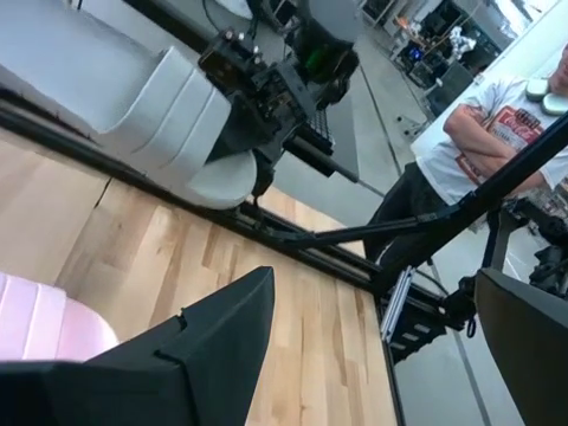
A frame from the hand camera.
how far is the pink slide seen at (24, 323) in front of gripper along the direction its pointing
6.1 in
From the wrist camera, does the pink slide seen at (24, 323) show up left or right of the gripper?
left
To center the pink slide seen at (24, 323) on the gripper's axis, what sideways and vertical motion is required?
left by 10.3 in / down by 5.0 in
